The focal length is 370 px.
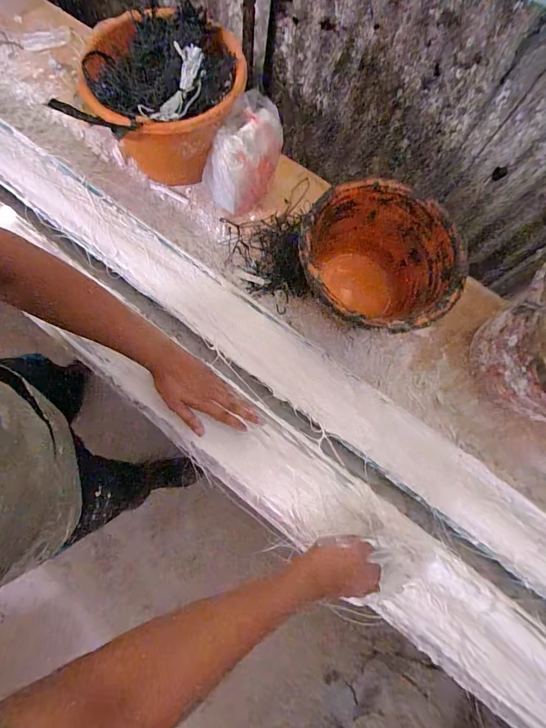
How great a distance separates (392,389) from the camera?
29.78 inches

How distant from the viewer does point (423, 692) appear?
1.20m

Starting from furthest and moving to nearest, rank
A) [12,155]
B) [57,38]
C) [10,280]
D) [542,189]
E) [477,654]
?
[542,189]
[57,38]
[12,155]
[477,654]
[10,280]

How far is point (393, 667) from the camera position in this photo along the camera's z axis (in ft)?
4.17

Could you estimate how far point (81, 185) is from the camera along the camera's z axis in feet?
2.18

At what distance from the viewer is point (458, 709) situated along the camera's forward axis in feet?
3.79

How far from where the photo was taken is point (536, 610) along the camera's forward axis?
2.034 ft

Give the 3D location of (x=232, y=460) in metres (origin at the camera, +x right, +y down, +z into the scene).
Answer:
(-0.070, 0.150, 0.610)

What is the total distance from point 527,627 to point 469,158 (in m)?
1.08

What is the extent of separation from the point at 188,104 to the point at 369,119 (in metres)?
0.74

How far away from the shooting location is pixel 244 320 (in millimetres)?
665

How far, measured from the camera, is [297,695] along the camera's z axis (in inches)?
50.50

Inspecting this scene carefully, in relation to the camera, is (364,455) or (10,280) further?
(364,455)

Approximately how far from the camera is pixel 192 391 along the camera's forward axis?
57.6cm

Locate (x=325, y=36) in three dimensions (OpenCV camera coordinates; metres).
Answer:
(0.141, -0.918, 0.980)

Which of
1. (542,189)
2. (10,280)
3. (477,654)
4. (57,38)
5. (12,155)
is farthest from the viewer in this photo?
(542,189)

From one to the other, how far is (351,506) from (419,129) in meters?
1.03

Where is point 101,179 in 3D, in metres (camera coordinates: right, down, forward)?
(-0.350, -0.376, 0.695)

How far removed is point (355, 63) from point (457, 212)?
53.4 cm

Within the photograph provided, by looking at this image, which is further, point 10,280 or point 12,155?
point 12,155

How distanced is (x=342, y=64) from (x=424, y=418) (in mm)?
1000

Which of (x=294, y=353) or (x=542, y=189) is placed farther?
(x=542, y=189)

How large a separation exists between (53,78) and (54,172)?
0.31 m
